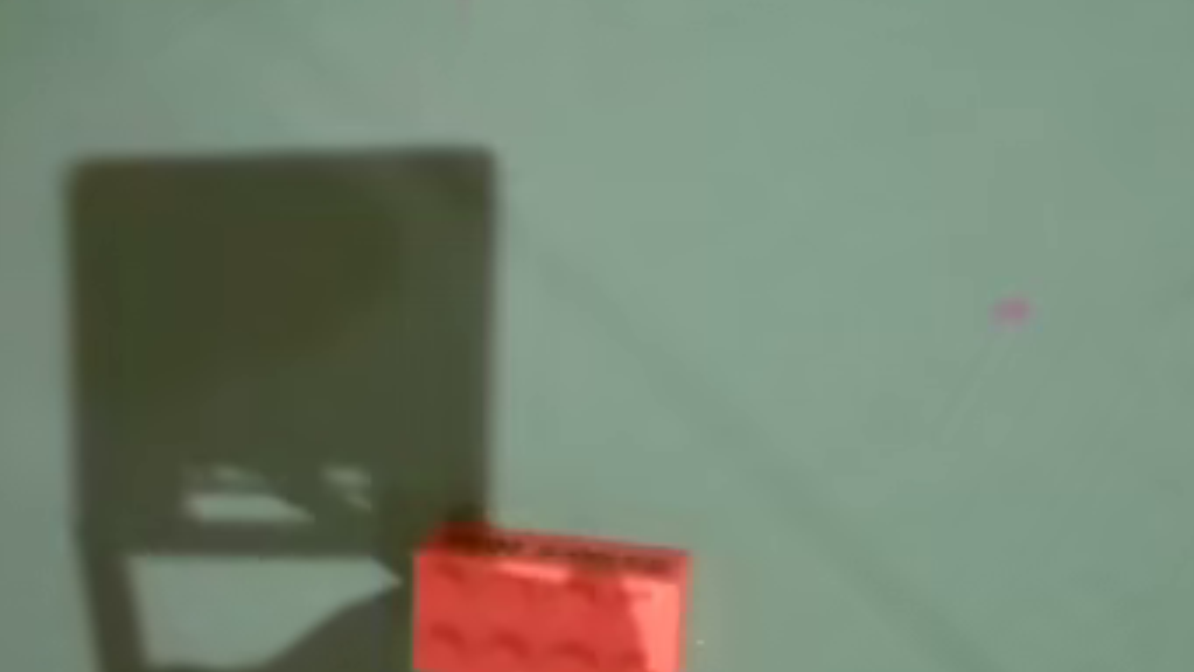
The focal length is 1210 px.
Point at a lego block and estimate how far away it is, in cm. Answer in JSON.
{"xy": [551, 610], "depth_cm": 15.5}
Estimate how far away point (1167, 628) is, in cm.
14.9
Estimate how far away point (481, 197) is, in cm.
16.2
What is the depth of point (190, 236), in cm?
17.2
